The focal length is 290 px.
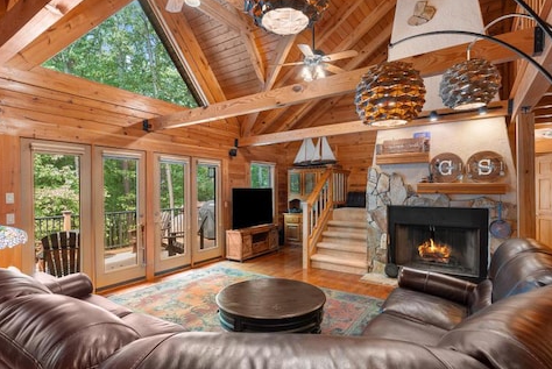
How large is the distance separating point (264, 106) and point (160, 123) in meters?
2.06

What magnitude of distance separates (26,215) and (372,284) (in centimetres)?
473

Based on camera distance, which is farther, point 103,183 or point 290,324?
point 103,183

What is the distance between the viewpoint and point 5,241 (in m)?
2.56

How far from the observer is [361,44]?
20.1 feet

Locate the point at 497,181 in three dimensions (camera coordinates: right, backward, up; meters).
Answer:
(3.09, -4.12, 0.05)

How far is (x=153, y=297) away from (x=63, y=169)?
6.86 ft

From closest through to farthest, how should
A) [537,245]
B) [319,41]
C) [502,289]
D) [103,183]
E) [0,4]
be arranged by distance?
1. [502,289]
2. [537,245]
3. [0,4]
4. [103,183]
5. [319,41]

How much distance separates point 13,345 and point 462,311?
2.67 meters

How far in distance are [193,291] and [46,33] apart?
3757mm

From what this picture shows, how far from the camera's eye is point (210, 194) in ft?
19.8

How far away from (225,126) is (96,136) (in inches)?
103

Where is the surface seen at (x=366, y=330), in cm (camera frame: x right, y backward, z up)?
(61, -199, -99)

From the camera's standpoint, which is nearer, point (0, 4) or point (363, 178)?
point (0, 4)

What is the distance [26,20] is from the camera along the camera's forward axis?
2.02 meters

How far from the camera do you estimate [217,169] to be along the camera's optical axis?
20.2 feet

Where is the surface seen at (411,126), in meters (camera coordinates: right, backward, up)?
(2.17, -4.74, 0.93)

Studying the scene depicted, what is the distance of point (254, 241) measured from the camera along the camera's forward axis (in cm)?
633

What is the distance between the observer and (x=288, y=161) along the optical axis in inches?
336

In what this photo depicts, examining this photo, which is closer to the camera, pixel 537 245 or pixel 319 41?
pixel 537 245

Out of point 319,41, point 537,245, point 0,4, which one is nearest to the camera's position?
point 537,245

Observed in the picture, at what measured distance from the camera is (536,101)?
9.44 feet

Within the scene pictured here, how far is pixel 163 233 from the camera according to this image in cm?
515
